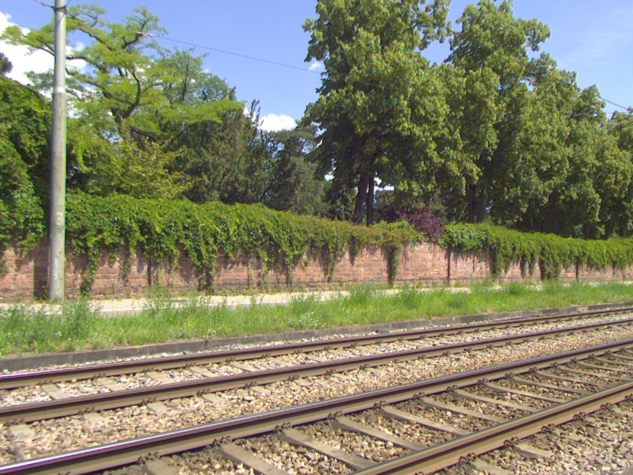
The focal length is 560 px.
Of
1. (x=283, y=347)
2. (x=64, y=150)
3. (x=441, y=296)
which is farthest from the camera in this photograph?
(x=441, y=296)

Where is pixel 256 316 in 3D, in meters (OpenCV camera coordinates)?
(-1.18, 1.48, 10.82)

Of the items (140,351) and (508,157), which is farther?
(508,157)

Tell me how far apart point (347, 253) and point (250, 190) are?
11.3m

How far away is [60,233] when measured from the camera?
13.1 m

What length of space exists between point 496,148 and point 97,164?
27.0 meters

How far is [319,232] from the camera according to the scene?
19593mm

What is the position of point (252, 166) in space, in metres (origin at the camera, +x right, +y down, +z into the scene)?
(-3.34, -3.47, 28.79)

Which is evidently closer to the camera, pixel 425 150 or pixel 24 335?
pixel 24 335

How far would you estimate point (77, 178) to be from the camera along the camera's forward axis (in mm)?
14572

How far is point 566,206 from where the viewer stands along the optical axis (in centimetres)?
4025

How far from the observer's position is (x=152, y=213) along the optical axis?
596 inches

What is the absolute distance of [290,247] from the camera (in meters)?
18.7

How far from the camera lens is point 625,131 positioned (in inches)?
2022

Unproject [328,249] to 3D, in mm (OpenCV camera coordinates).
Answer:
(428, 434, 20047)

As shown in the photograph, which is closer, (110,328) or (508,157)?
(110,328)

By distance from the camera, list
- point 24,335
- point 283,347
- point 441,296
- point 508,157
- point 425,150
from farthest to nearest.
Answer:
1. point 508,157
2. point 425,150
3. point 441,296
4. point 283,347
5. point 24,335

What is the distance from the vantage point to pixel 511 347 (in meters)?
9.77

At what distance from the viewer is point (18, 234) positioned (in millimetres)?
12967

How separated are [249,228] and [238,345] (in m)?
8.53

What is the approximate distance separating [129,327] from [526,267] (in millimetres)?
26383

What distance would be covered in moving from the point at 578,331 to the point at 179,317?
27.9 ft

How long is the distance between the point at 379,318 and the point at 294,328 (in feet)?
7.50
